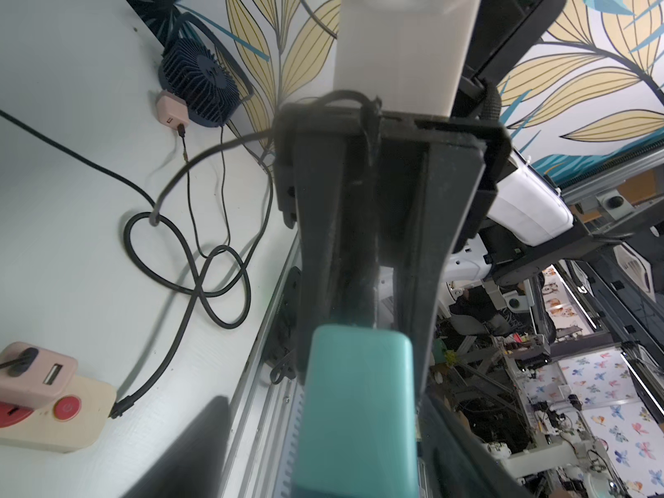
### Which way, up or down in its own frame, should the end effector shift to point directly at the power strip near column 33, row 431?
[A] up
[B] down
B

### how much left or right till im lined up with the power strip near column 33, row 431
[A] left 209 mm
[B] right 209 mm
A

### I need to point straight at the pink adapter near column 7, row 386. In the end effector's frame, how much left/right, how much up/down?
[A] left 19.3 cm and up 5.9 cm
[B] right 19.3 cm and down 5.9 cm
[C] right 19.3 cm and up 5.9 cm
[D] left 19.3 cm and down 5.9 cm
D

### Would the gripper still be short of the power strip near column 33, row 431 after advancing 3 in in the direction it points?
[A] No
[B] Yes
A

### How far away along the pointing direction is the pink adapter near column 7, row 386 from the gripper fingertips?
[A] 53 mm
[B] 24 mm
A

